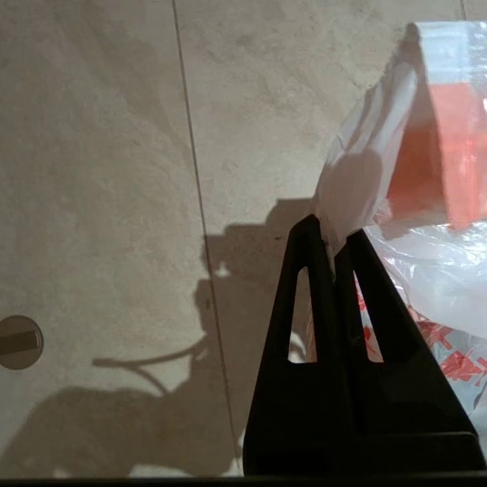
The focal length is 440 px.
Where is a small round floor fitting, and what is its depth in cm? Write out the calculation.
Pixel: (17, 341)
Edge pixels: (16, 314), (16, 370)
Apparent size = 370 − 314 = 56 px
True size ≈ 6.0 cm
Distance = focal length × true size ÷ apparent size = 440 × 6.0 ÷ 56 = 47.1 cm
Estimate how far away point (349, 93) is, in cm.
46.6
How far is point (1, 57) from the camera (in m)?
0.483
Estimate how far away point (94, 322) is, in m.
0.472
